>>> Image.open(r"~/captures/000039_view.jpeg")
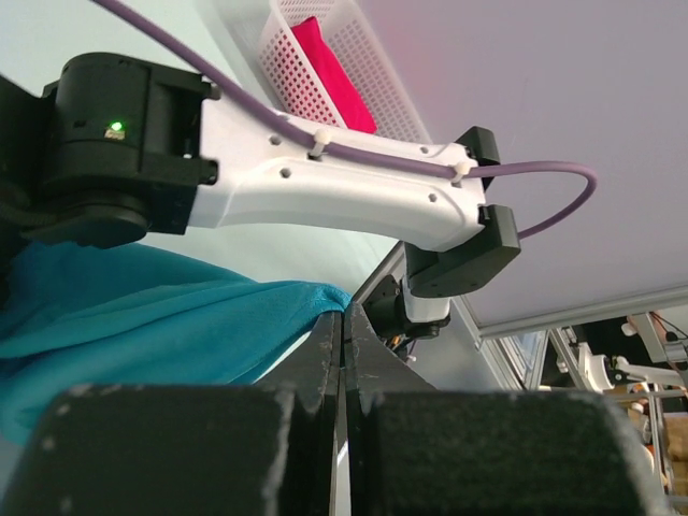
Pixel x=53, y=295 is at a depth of 316 mm.
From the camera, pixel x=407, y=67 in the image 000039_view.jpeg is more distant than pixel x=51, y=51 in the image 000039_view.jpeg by 349 mm.
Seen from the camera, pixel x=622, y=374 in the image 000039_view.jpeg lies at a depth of 1375 mm.
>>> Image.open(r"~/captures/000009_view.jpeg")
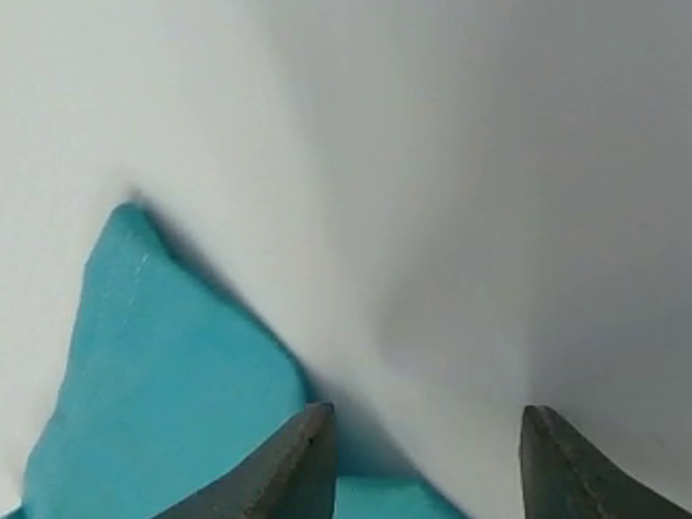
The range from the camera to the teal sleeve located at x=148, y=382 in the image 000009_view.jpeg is 209 mm.
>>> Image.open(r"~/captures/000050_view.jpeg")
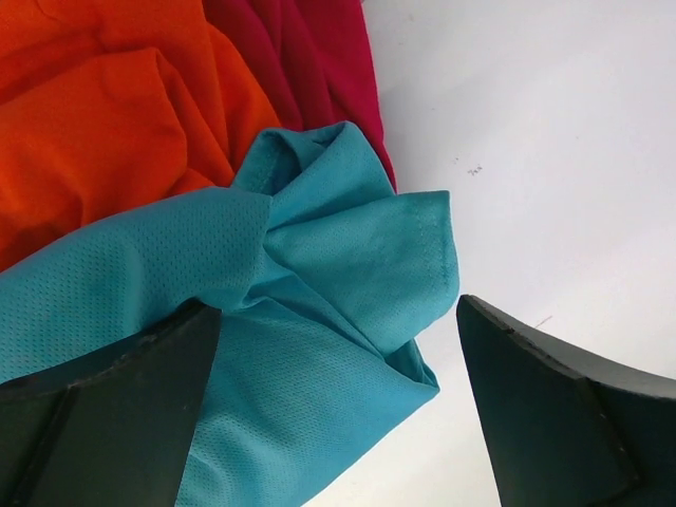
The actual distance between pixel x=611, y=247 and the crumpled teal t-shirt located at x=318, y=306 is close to 232 mm.
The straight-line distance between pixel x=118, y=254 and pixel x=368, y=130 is 123 mm.
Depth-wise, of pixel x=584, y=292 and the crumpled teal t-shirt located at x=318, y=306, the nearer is the crumpled teal t-shirt located at x=318, y=306.
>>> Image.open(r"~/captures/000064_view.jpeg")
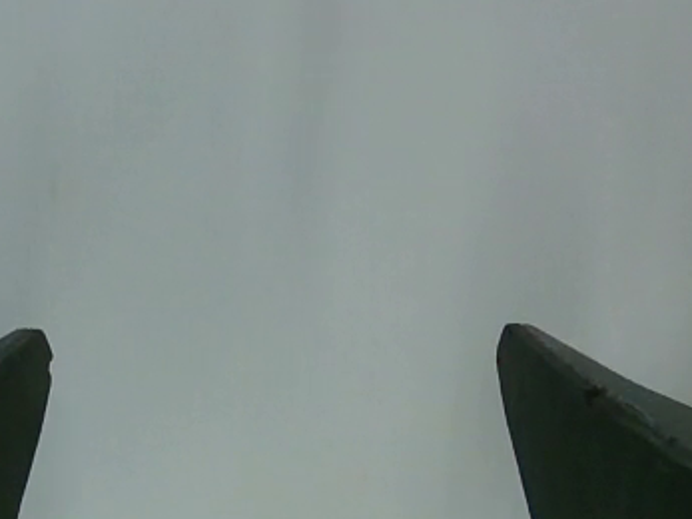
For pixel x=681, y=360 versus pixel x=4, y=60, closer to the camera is pixel x=4, y=60.
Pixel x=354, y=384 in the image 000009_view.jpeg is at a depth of 178 mm.
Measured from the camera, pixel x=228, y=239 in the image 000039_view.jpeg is 534 mm away.
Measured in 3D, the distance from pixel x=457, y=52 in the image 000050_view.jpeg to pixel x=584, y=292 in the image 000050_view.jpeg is 197 mm.
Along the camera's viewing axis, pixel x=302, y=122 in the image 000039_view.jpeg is 229 mm out.
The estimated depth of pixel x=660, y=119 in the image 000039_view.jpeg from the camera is 645 mm.
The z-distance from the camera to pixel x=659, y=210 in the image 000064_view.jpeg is 551 mm.
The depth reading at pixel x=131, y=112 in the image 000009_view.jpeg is 197 mm.
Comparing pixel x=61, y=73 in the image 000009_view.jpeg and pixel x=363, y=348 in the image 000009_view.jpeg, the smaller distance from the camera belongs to pixel x=363, y=348 in the image 000009_view.jpeg.
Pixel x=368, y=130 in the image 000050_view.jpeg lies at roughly 193 mm from the camera.
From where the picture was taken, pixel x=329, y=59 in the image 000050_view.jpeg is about 178 mm away.
